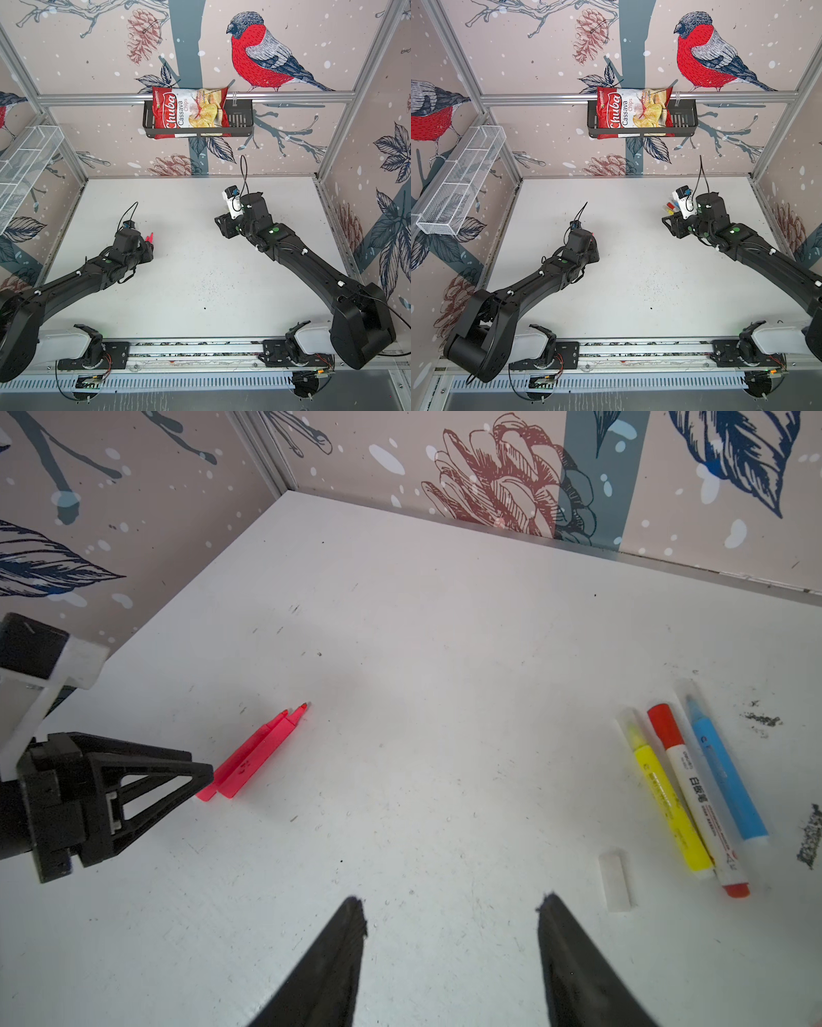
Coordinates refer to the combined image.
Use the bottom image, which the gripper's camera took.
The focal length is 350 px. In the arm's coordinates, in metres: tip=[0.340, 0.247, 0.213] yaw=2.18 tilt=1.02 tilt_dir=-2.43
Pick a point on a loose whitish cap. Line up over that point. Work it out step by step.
Loose whitish cap: pixel (615, 880)
Spot straight below the gripper: (493, 928)
Error right in the image ≈ 0.095 m
Error up in the image ≈ 0.029 m
Image right, in the arm's axes = (cos(yaw), sin(yaw)) = (cos(2.18), sin(2.18)) = (-0.572, 0.820)
Image up, in the arm's axes = (-sin(yaw), cos(yaw)) = (-0.820, -0.572)
Move = error right × image right + error up × image up = 0.095 × (-0.572, 0.820) + 0.029 × (-0.820, -0.572) = (-0.078, 0.061) m
New position = tip + move = (0.340, 0.247) + (-0.078, 0.061) = (0.262, 0.308) m
Distance to move = √((-0.078)² + 0.061²) = 0.099 m
Lined up before the move (within 0.02 m)? 0.099 ≥ 0.02, so no
